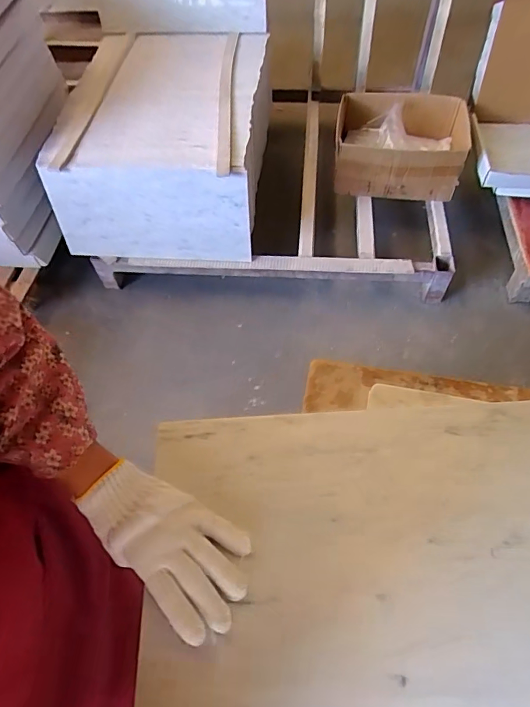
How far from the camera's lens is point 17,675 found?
1.147 feet

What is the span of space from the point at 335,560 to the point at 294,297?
1.269 metres

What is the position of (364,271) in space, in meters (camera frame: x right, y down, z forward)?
(0.322, -0.265, 1.494)

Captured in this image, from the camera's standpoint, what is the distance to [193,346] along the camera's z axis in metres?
1.626

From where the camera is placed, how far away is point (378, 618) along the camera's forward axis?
40.3cm

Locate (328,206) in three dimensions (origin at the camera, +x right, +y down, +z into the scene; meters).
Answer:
(0.236, -0.549, 1.720)

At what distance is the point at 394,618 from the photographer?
15.86 inches

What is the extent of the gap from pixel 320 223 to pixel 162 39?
858 millimetres

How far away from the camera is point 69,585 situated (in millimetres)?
403

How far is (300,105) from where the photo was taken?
2.011 metres

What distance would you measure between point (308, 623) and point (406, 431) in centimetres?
21.0

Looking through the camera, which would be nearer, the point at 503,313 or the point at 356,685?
the point at 356,685

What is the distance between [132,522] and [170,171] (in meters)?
1.152

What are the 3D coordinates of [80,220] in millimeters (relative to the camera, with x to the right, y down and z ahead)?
(-591, -425, 1473)

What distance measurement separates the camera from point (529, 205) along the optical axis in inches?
60.48

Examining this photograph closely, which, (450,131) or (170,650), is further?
(450,131)

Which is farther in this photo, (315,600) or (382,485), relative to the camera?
(382,485)

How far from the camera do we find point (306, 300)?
1.636 meters

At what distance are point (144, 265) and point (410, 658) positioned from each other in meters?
1.408

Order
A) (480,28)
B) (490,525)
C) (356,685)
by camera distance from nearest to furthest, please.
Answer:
(356,685), (490,525), (480,28)

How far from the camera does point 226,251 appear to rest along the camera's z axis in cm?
148.7

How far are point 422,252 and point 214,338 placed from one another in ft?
2.935

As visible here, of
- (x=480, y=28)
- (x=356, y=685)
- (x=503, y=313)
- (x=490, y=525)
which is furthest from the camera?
(x=480, y=28)
